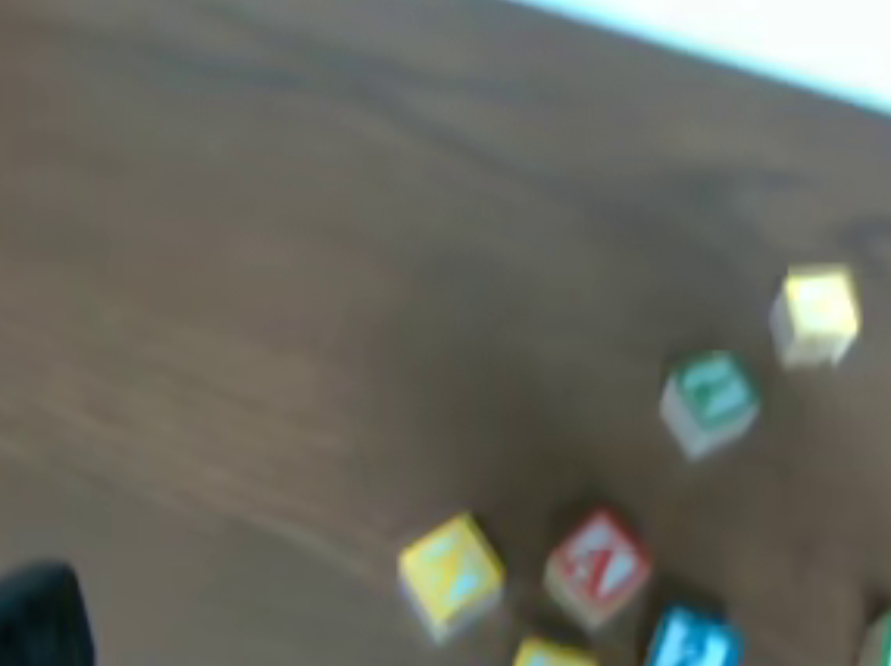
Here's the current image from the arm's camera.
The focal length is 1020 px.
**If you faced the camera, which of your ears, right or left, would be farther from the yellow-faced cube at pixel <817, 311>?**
Right

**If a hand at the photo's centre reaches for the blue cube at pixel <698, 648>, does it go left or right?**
Right

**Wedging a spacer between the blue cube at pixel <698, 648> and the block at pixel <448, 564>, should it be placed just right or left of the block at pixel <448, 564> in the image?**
Right

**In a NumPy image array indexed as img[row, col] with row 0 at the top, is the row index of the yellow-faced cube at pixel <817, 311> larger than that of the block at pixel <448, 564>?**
No

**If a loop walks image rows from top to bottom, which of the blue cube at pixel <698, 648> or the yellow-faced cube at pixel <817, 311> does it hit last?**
The blue cube

